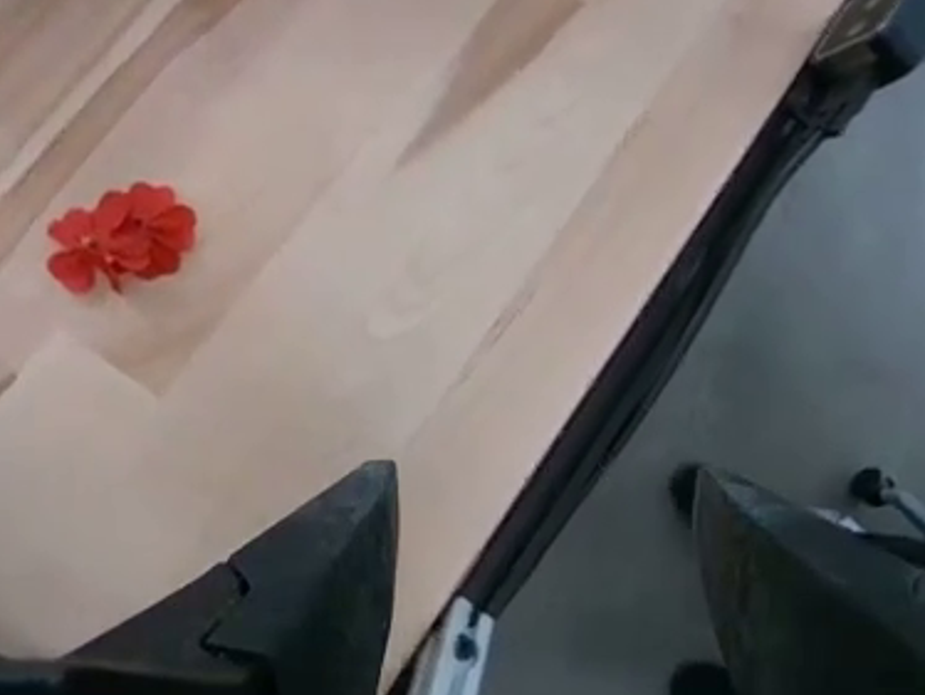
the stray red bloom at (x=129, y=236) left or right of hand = left
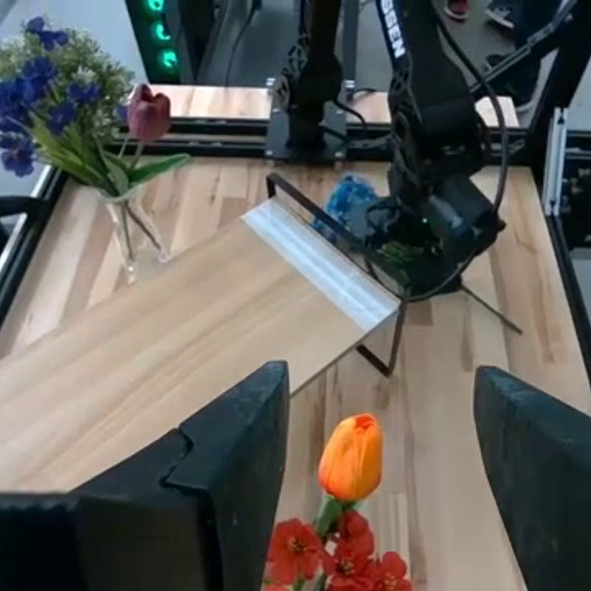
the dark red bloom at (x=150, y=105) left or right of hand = left
